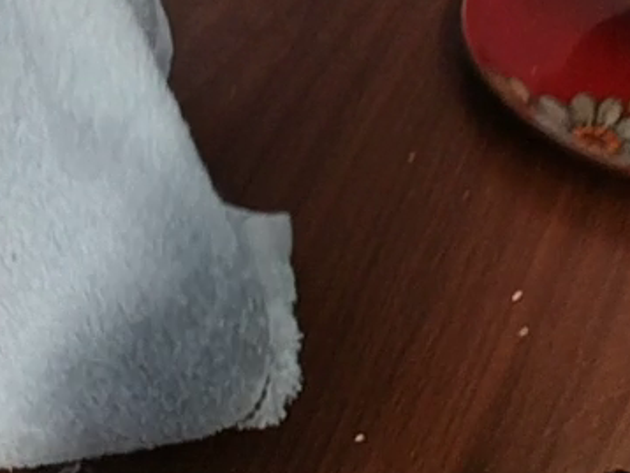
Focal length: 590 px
20 inches: is the spot at (527,87) farther than that from the camera? (yes/no)
no
How much distance separates the camera from the spot at (391,331)?
7 inches
i need the depth for the spot at (372,83)
9 inches
dist the spot at (391,331) to the spot at (481,334)?
1 inch
